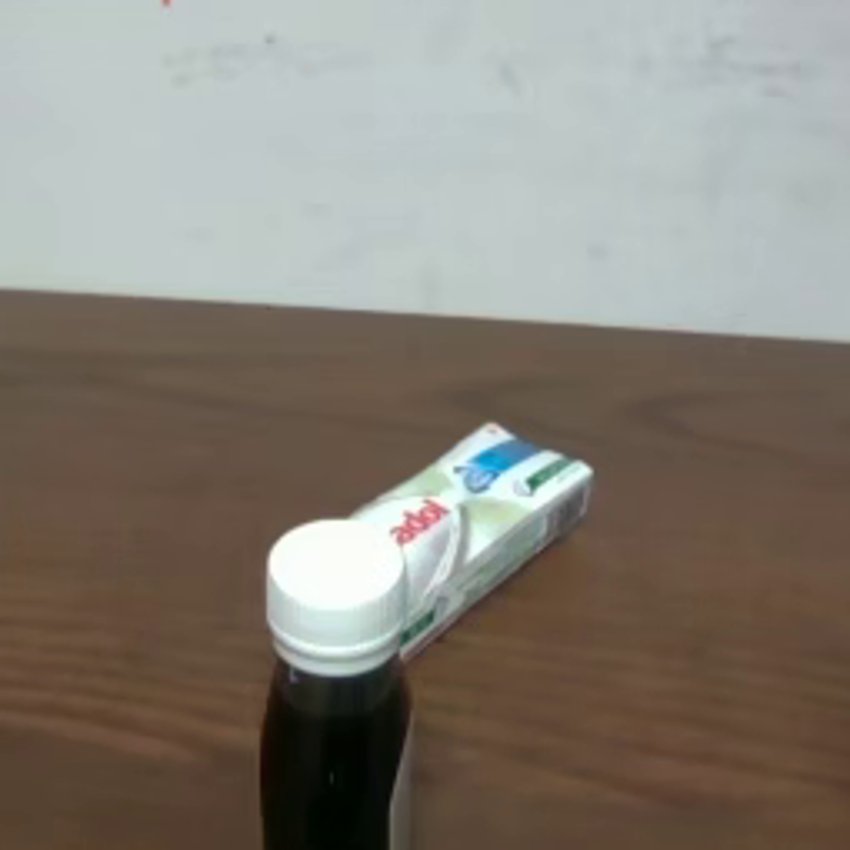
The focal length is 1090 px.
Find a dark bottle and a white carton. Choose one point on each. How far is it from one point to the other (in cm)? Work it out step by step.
Dark bottle: pixel (341, 698), depth ≈ 23.4 cm
White carton: pixel (495, 501), depth ≈ 40.6 cm
Offset across the image ≈ 6.5 cm
Depth offset = 40.6 - 23.4 = 17.2 cm
Total distance = √(offset across the image² + depth offset²) = √(6.5² + 17.2²) = 18.4 cm
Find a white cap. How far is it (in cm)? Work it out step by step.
Pixel: (331, 561)
Edge pixels: (336, 521), (336, 675)
Apparent size = 675 - 521 = 154 px
Real size ≈ 3.3 cm
Distance from the camera = focal length × real size / apparent size = 1090 × 3.3 / 154 = 23.4 cm
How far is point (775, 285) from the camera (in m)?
0.58
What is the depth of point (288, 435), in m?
0.50
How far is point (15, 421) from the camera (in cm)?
50.9
